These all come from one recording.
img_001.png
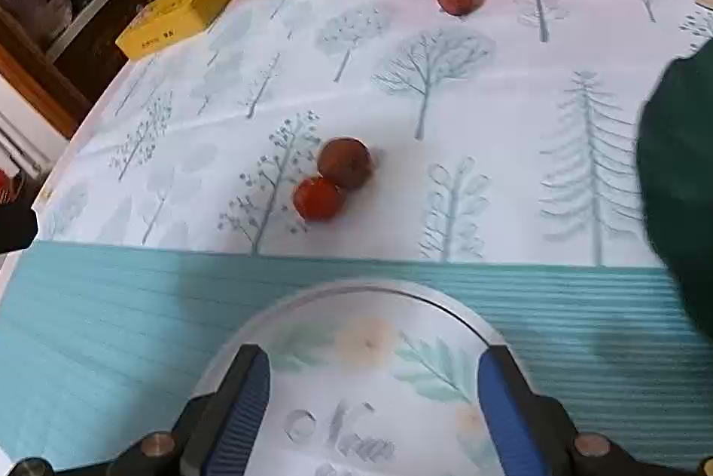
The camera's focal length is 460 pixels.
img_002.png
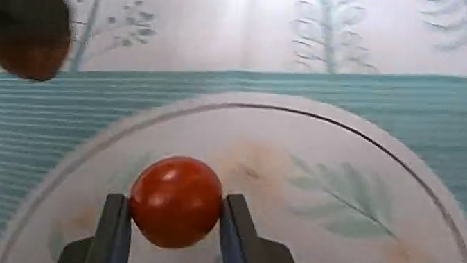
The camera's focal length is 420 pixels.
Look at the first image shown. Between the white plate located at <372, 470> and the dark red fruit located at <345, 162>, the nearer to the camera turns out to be the white plate.
